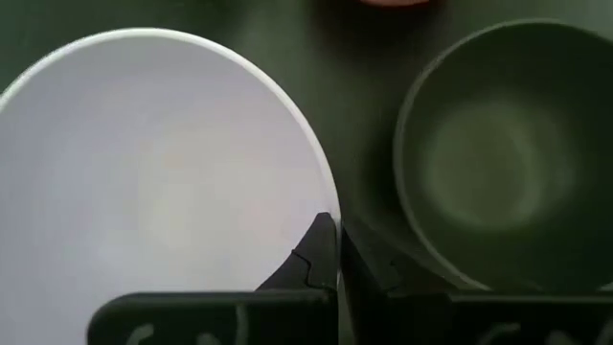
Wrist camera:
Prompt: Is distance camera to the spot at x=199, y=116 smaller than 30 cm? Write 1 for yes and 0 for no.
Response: 1

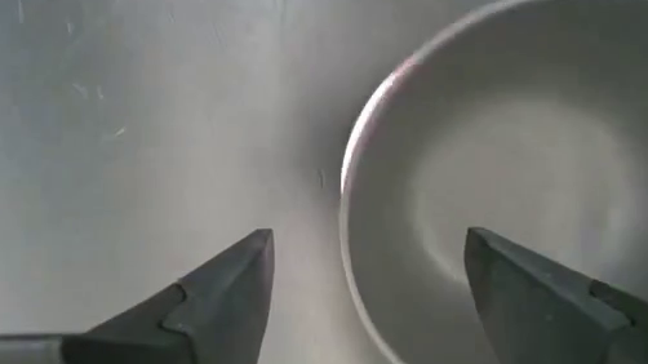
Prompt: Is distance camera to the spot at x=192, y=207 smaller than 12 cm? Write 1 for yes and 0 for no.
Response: 0

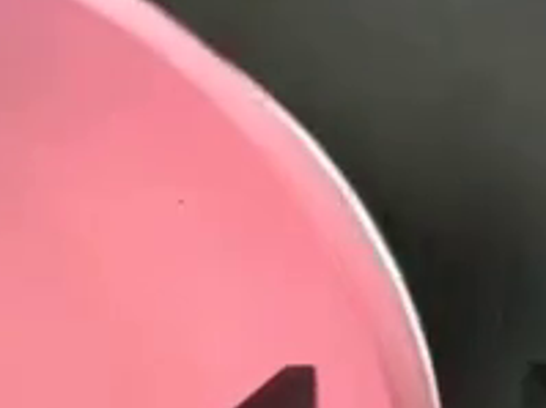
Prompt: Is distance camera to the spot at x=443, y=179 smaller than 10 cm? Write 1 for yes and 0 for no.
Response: 0

